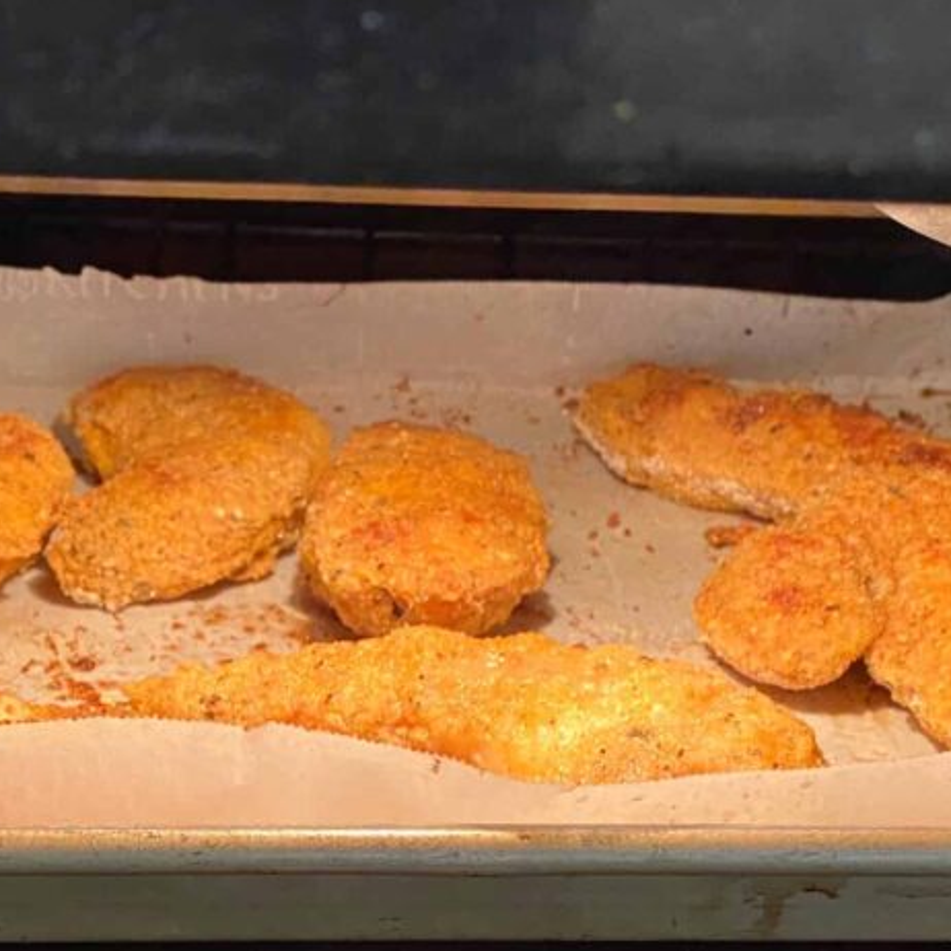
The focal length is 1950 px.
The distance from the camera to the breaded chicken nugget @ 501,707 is 43.2 centimeters.
